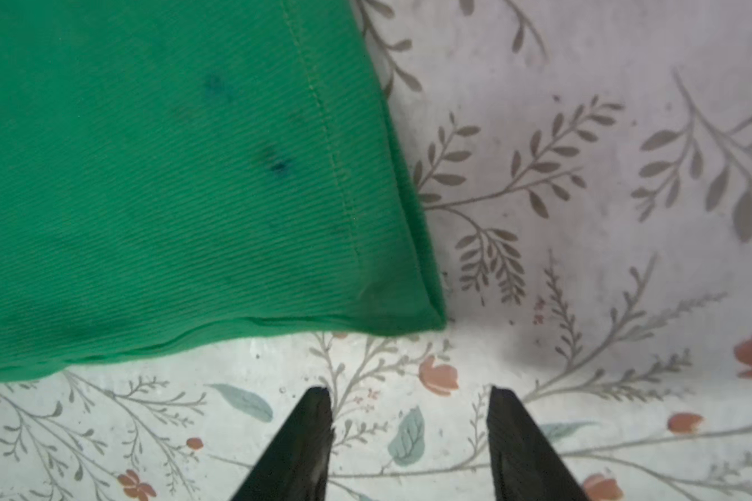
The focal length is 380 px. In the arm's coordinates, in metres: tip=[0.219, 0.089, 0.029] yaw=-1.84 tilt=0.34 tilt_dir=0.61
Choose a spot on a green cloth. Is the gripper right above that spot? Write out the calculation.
Green cloth: at (141, 181)
Going straight down, the gripper lands at: (425, 354)
Gap right in the picture ≈ -0.084 m
Gap up in the picture ≈ 0.048 m
Picture right, in the arm's axes = (cos(yaw), sin(yaw)) = (cos(-1.84), sin(-1.84)) = (-0.266, -0.964)
Picture up, in the arm's axes = (-sin(yaw), cos(yaw)) = (0.964, -0.266)
Move = gap right * picture right + gap up * picture up = -0.084 * (-0.266, -0.964) + 0.048 * (0.964, -0.266) = (0.069, 0.068) m
Goal = tip + move = (0.219, 0.089) + (0.069, 0.068) = (0.288, 0.157) m
Distance to move = sqrt(0.069^2 + 0.068^2) = 0.097 m
Lined up (within 0.02 m)? 0.097 >= 0.02, so no
